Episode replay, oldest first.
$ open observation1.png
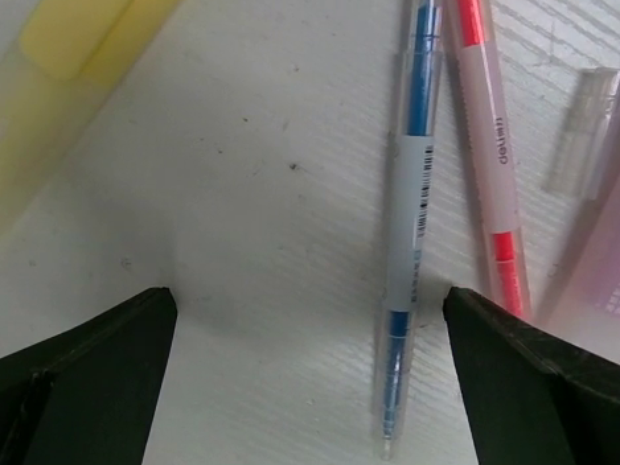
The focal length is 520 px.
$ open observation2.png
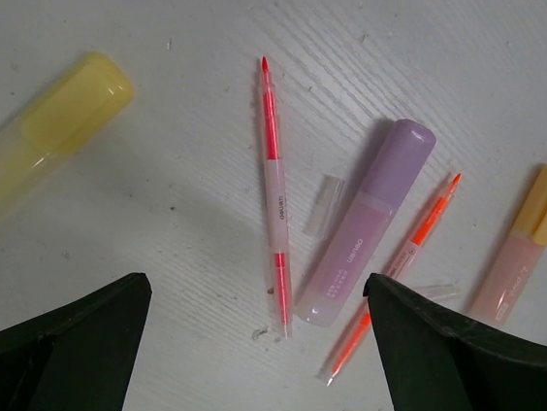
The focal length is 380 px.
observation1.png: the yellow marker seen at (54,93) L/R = left
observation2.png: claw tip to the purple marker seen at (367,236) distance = 7.4 centimetres
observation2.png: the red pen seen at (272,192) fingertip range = 5.9 centimetres
